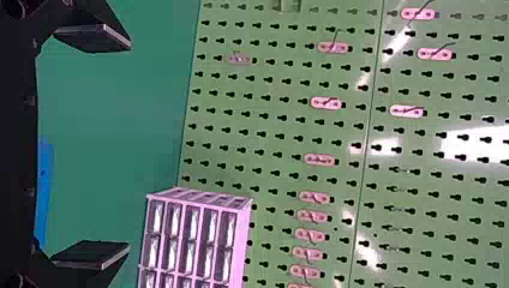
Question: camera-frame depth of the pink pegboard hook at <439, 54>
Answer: Maybe 25.3 inches.

